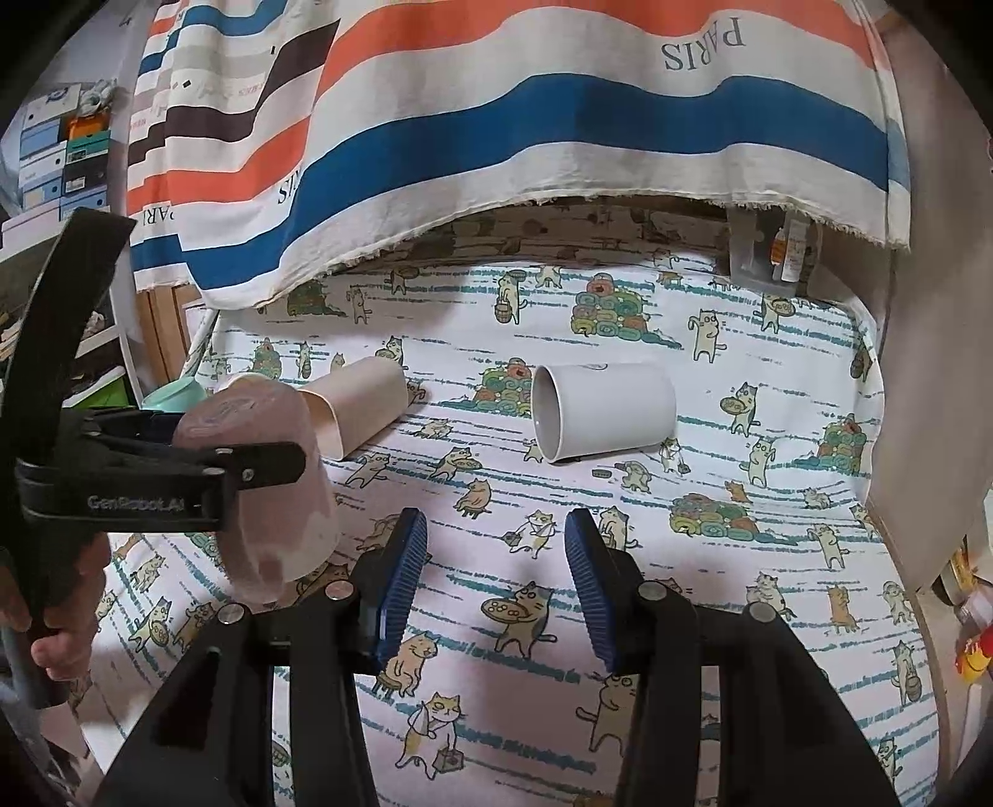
If the photo is rotated 180 degrees, on which side of the beige square cup at <353, 401> does the white cup at <588, 410> appear, right or left? -> left
After turning the printed photo 180 degrees, which side of the white cup at <588, 410> is the beige square cup at <353, 401> on, left or right? -> right
